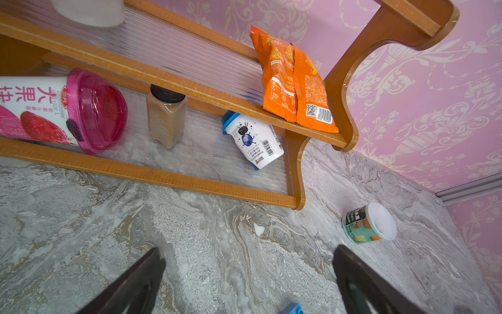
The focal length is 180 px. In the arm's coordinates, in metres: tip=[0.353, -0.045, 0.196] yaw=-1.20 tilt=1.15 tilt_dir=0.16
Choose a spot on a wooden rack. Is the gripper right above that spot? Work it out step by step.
Wooden rack: at (190, 182)
Going straight down, the gripper lands at: (188, 276)
Error right in the picture ≈ -0.022 m
Error up in the picture ≈ 0.116 m
Picture right, in the arm's axes = (cos(yaw), sin(yaw)) = (cos(-1.20), sin(-1.20)) = (0.362, -0.932)
Picture up, in the arm's axes = (-sin(yaw), cos(yaw)) = (0.932, 0.362)
Move = error right × picture right + error up × picture up = -0.022 × (0.362, -0.932) + 0.116 × (0.932, 0.362) = (0.100, 0.062) m
New position = tip + move = (0.353, -0.045) + (0.100, 0.062) = (0.453, 0.017) m
Distance to move = √(0.100² + 0.062²) = 0.118 m
Lined up (within 0.02 m)? 0.118 ≥ 0.02, so no
